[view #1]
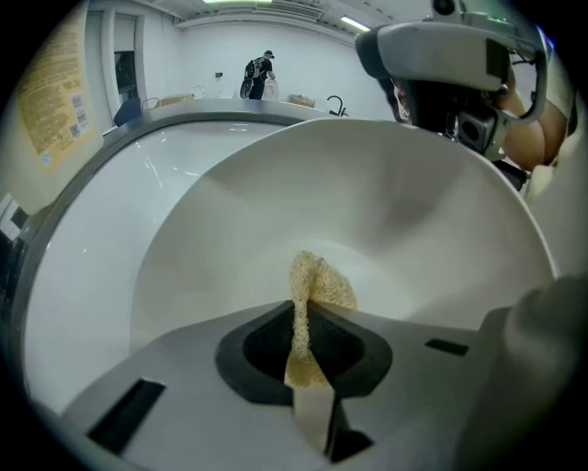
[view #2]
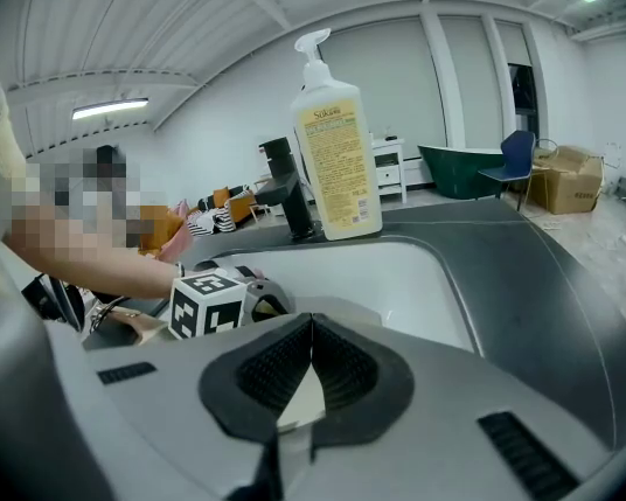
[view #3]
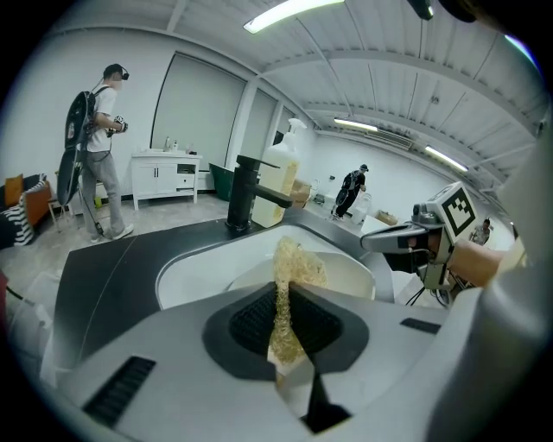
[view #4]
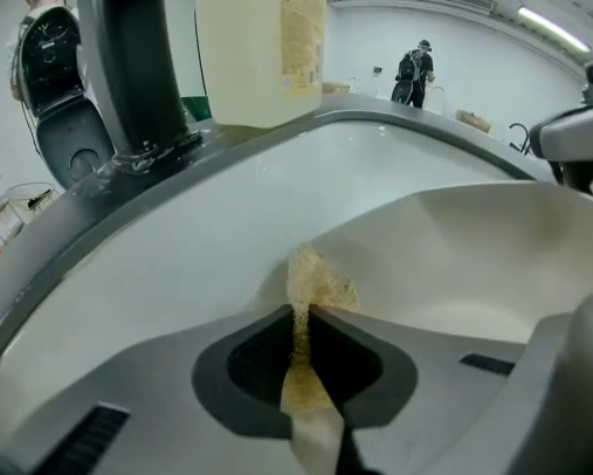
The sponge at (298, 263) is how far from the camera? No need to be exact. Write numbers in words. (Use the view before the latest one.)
twelve centimetres

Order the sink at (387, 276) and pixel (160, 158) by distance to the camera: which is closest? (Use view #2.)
the sink at (387, 276)

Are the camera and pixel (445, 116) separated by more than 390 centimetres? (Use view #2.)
no

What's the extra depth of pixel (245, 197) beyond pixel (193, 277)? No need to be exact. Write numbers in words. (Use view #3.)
nine centimetres

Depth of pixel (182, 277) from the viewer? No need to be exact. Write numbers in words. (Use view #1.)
twelve centimetres

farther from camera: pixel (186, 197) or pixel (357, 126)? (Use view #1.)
pixel (186, 197)

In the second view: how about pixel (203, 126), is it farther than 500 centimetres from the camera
no

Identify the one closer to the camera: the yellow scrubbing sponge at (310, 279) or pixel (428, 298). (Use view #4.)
the yellow scrubbing sponge at (310, 279)

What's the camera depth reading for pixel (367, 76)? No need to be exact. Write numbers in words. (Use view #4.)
two hundred ninety-four centimetres

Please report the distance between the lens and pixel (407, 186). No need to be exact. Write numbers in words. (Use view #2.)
two hundred thirty-nine centimetres

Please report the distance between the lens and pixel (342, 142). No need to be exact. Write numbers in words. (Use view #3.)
four hundred two centimetres

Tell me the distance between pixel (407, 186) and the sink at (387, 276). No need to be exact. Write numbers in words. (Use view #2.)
two hundred seventy-one centimetres

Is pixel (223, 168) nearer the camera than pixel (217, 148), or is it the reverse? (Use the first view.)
pixel (223, 168)

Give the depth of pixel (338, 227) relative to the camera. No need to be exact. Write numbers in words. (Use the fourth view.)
seventeen centimetres

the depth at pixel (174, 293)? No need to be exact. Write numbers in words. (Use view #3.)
fifteen centimetres

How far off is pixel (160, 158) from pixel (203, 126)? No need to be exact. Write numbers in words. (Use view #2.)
one hundred eighty centimetres

